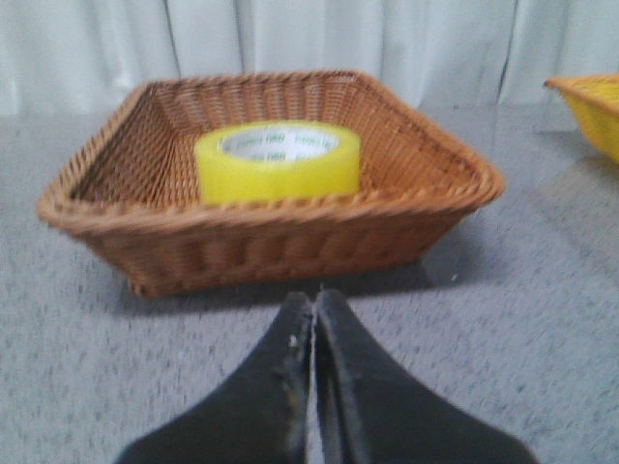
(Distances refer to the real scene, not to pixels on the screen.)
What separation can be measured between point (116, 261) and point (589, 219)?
32.5 cm

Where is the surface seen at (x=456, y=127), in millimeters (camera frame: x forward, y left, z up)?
(568, -174, 101)

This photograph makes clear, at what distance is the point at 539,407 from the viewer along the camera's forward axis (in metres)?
0.20

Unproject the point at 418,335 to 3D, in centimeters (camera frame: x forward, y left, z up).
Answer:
(24.3, -5.5, -6.3)

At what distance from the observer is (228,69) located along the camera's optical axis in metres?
0.62

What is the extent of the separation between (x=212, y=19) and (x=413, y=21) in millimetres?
257

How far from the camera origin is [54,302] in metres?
0.27

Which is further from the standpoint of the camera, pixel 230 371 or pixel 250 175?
pixel 250 175

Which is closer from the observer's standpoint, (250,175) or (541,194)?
(250,175)

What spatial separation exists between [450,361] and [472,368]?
0.40 inches

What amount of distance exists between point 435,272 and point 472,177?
0.06 m

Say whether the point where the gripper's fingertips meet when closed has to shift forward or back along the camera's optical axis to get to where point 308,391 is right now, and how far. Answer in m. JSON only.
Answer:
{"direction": "back", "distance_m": 0.042}

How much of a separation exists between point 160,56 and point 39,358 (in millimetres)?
460

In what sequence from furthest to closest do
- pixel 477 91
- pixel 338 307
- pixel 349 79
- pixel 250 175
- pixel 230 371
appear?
pixel 477 91 > pixel 349 79 > pixel 250 175 > pixel 230 371 > pixel 338 307

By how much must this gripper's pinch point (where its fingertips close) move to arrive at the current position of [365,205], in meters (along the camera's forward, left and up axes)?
(0.117, -0.027, 0.037)

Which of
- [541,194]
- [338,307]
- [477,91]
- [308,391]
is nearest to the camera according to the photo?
[308,391]

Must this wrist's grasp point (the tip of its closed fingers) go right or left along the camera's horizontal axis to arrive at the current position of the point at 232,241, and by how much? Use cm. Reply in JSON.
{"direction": "left", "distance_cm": 3.9}

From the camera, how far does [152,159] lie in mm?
401

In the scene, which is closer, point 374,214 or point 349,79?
point 374,214

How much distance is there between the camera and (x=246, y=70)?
63.2 centimetres

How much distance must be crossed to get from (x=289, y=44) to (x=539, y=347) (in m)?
0.49

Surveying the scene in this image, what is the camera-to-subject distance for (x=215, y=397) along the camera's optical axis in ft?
0.22

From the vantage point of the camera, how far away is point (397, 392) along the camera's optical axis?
6.9 centimetres

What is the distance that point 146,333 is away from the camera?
247 mm

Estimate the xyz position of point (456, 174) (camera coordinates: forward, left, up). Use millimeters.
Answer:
(291, -89, 23)

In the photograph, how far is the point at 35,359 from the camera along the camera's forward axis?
23.3cm

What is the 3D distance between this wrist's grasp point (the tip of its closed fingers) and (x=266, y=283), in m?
0.17
